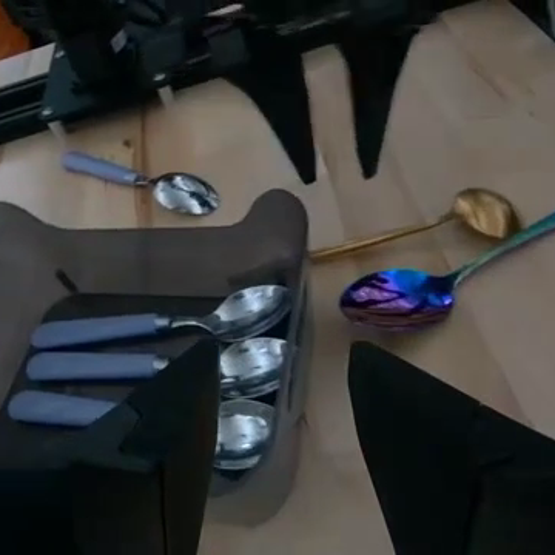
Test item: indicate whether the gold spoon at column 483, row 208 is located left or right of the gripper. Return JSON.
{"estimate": "right"}
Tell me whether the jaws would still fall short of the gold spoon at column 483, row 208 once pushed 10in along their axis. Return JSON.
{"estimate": false}
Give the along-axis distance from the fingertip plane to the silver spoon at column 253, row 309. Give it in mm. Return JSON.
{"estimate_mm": 148}
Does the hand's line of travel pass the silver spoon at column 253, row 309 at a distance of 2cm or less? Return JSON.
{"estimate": false}
